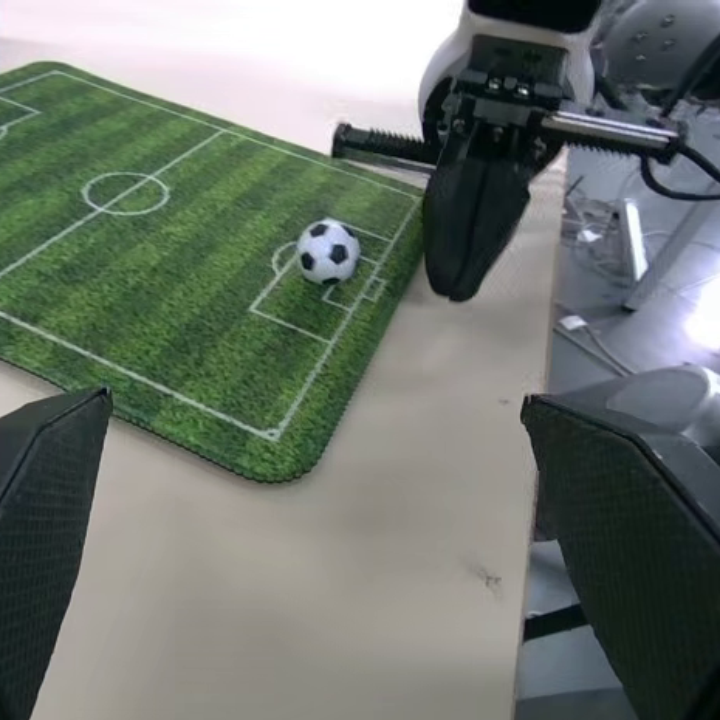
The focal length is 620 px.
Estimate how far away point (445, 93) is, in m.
0.23
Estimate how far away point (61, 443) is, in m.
0.08
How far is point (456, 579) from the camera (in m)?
0.14
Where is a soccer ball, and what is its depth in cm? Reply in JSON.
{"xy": [327, 243], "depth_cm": 21.4}
